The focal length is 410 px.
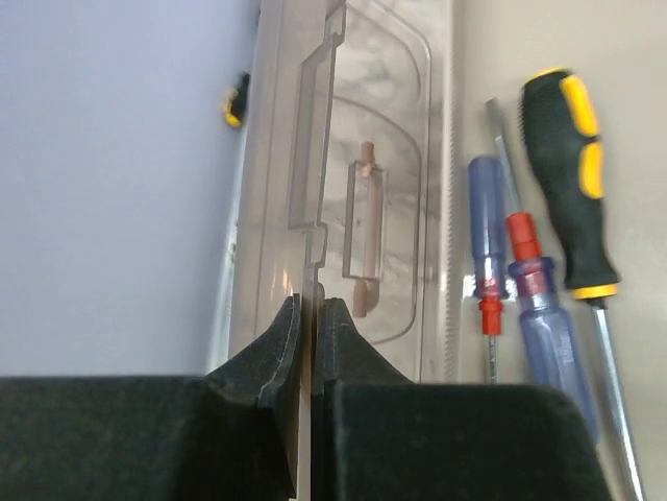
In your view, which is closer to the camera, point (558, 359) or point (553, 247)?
point (558, 359)

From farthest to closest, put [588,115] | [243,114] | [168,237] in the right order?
[243,114] > [168,237] > [588,115]

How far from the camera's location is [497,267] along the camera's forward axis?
26.2 centimetres

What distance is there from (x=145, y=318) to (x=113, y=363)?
5.8cm

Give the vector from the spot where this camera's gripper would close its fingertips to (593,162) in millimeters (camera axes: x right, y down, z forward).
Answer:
(143, -68, 66)

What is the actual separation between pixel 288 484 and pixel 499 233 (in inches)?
9.04

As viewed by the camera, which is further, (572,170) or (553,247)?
(553,247)

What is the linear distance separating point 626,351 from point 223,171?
49.2cm

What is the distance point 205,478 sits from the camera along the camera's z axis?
0.035 meters

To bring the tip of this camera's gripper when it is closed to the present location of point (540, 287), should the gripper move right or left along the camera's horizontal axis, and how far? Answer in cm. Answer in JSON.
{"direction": "right", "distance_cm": 12.5}

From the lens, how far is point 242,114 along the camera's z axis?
559 mm

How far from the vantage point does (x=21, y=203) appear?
0.342m

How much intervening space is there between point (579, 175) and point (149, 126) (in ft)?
1.381

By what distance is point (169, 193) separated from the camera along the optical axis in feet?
1.585

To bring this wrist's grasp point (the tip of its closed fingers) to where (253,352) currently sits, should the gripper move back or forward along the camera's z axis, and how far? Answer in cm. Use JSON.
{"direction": "back", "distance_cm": 5.7}

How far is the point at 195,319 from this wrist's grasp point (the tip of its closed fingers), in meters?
0.440

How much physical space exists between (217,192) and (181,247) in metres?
0.094

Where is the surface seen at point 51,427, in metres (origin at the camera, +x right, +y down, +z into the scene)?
(-0.022, 0.013, 0.031)

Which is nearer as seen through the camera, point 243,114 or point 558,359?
point 558,359

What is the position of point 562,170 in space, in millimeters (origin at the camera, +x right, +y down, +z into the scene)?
(124, -46, 221)

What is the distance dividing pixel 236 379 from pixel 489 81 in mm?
294

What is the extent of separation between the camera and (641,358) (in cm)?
22.0

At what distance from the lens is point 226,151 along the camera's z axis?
22.21 inches

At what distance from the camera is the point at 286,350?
0.094 meters

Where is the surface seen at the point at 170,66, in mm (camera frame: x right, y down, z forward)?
(-190, -217, 464)

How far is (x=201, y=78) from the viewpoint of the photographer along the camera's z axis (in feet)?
1.676

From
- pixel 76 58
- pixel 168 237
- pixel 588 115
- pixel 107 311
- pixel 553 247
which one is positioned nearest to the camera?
pixel 588 115
